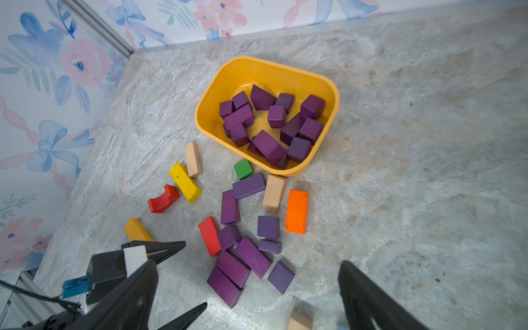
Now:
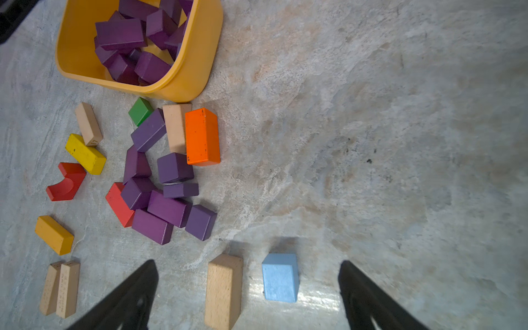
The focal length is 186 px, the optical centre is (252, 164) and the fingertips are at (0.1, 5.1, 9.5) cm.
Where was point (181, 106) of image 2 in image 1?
[284, 180]
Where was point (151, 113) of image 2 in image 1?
[253, 174]
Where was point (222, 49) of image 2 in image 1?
[323, 146]
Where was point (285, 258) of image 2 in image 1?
out of view
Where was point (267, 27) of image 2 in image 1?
[364, 144]
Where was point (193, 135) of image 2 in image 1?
[293, 210]
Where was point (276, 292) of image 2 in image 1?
out of view
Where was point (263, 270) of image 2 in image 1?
out of view
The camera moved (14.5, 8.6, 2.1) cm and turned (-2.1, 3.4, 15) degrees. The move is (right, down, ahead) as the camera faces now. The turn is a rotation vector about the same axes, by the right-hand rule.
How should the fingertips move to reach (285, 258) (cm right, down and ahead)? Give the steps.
Match in image 1: out of view, so can't triangulate
Depth by eye ≈ 19.9 cm
Right of the camera ≈ 3.6 cm
Down from the camera ≈ 9.4 cm
From the fingertips = (right, down, depth) − fingertips = (3.6, 9.4, 19.9) − (0.1, 5.1, 9.5) = (3.5, 4.3, 10.4) cm
Between the fingers? no
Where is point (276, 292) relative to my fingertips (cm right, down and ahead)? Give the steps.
Match in image 1: out of view, so can't triangulate
Depth by eye ≈ 18.5 cm
Right of the camera ≈ 2.4 cm
Down from the camera ≈ 11.9 cm
From the fingertips = (right, down, depth) − fingertips = (2.4, 11.9, 18.5) − (0.1, 5.1, 9.5) = (2.3, 6.8, 9.0) cm
Between the fingers? no
